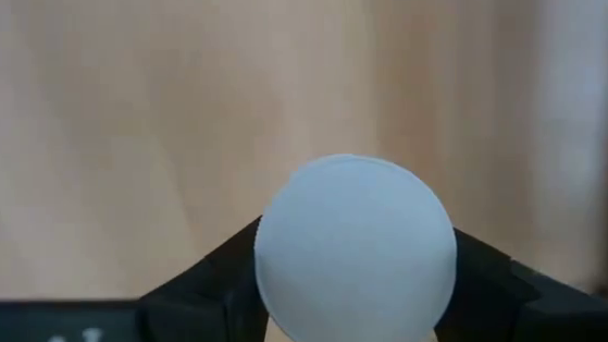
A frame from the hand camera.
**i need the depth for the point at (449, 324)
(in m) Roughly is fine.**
0.08 m.

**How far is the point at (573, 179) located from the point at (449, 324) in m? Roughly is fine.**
0.28 m.

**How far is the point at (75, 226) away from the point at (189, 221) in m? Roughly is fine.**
0.06 m.

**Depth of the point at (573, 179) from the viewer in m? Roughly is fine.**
0.29 m.

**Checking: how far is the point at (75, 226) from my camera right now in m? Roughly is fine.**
0.20 m.

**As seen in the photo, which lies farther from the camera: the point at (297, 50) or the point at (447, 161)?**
The point at (447, 161).

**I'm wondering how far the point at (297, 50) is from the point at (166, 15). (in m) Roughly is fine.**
0.07 m.

